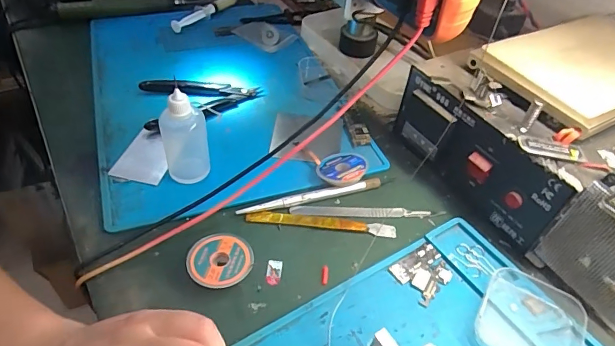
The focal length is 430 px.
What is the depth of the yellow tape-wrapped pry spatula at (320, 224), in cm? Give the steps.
Edges: (246, 215), (395, 231)
Real size ≈ 12.2 cm
Apparent size = √((395 − 246)² + (231 − 215)²) = 150 px
Distance from the camera = focal length × real size ÷ apparent size = 430 × 12.2 ÷ 150 = 35.0 cm
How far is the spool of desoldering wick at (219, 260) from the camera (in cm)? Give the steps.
Edges: (185, 260), (254, 260)
Real size ≈ 5.0 cm
Apparent size = 254 − 185 = 69 px
Distance from the camera = focal length × real size ÷ apparent size = 430 × 5.0 ÷ 69 = 31.2 cm
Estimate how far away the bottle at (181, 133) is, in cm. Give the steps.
Edges: (176, 83), (191, 184)
Real size ≈ 8.2 cm
Apparent size = √((191 − 176)² + (184 − 83)²) = 102 px
Distance from the camera = focal length × real size ÷ apparent size = 430 × 8.2 ÷ 102 = 34.6 cm
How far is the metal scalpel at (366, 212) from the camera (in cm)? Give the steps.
Edges: (288, 210), (445, 213)
Real size ≈ 13.1 cm
Apparent size = √((445 − 288)² + (213 − 210)²) = 157 px
Distance from the camera = focal length × real size ÷ apparent size = 430 × 13.1 ÷ 157 = 35.9 cm
